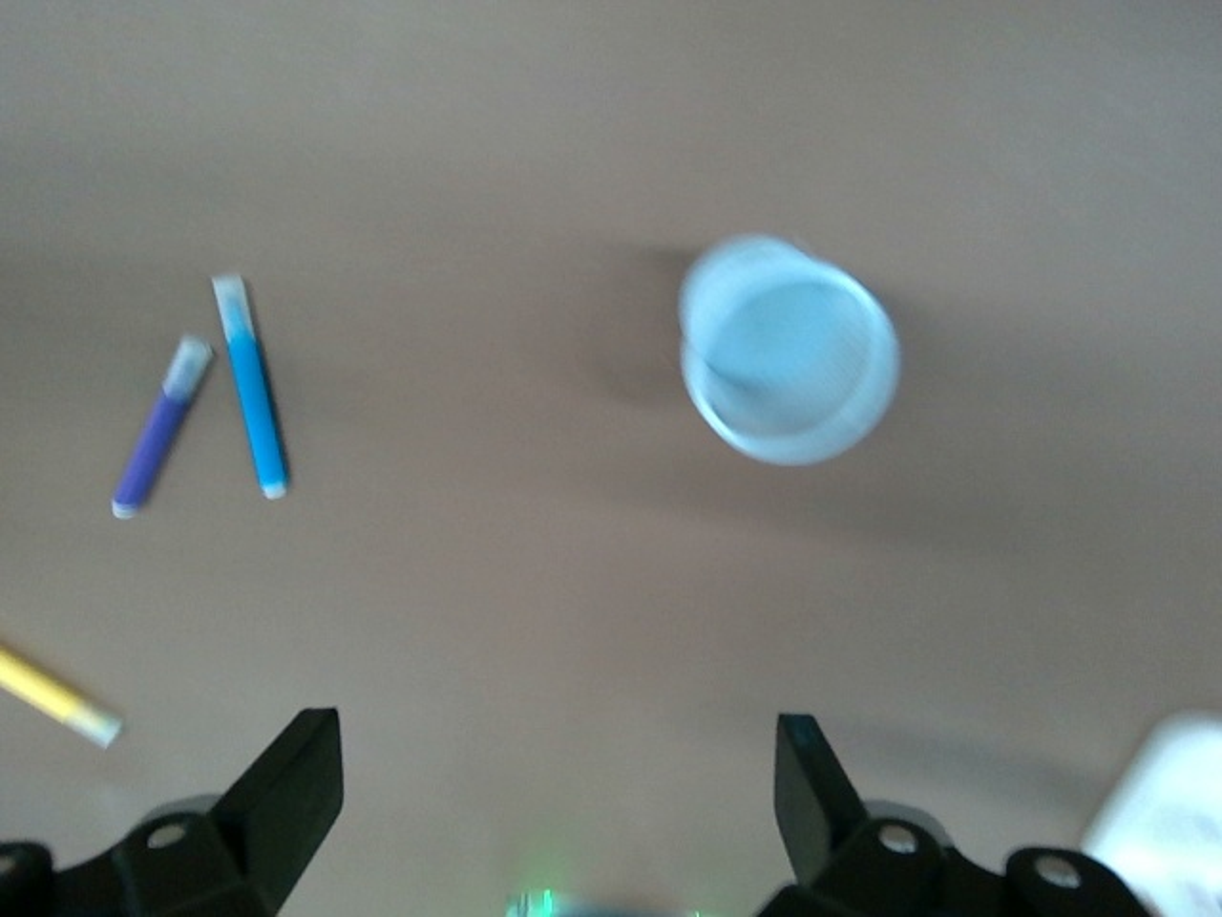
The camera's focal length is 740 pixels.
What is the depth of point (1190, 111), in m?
0.369
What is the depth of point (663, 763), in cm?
55.1
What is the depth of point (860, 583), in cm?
48.5
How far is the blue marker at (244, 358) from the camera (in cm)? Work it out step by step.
Physical size: about 13.5 cm
Edge pixels: (226, 275), (276, 496)
Apparent size = sqrt((276 - 226)^2 + (496 - 275)^2) = 227 px
Depth = focal length * physical size / apparent size = 740 * 13.5 / 227 = 44.0 cm
